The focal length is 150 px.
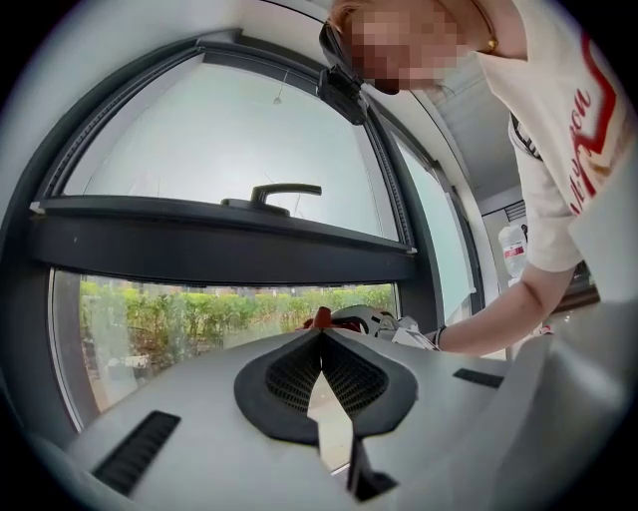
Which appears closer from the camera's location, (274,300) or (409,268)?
(274,300)

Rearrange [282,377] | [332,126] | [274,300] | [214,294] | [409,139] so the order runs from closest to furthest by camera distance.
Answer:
[282,377] < [214,294] < [274,300] < [332,126] < [409,139]

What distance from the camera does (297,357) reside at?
0.261 feet

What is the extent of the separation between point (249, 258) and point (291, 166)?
0.276 meters

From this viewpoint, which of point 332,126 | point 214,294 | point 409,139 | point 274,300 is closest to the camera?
point 214,294

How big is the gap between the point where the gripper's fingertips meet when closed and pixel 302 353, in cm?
3.3

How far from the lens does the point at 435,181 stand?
4.487 ft

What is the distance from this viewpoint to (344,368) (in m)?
0.079

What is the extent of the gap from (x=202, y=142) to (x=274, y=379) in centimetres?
42.4

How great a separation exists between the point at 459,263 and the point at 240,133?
5.776 ft

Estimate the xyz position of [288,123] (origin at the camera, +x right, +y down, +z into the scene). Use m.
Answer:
(-0.099, -0.412, 0.382)

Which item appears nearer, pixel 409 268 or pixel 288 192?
pixel 288 192

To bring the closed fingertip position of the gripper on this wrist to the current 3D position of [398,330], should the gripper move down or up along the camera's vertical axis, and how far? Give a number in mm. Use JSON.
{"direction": "down", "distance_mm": 44}

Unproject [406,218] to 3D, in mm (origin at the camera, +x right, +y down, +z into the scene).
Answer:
(265, -112, 421)

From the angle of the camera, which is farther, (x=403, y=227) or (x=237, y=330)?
(x=403, y=227)

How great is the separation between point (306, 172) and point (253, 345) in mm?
393

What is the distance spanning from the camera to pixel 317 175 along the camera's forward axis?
38.3 cm

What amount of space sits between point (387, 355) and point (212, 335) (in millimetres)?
280

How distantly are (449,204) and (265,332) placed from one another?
236.2 cm

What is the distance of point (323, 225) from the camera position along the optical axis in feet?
0.816

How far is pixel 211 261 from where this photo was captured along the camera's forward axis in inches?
6.35

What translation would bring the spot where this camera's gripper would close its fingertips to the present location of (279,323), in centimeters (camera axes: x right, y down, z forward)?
(-8.7, 8.3, 16.6)

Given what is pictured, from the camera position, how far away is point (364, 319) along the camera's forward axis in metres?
0.232

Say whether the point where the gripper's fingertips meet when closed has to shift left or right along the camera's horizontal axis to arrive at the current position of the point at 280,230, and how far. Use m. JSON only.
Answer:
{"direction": "left", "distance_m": 0.064}

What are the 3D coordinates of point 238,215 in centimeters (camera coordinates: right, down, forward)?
(-10.5, -5.1, 17.8)

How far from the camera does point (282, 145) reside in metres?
0.346

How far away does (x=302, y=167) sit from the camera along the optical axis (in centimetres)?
36.2
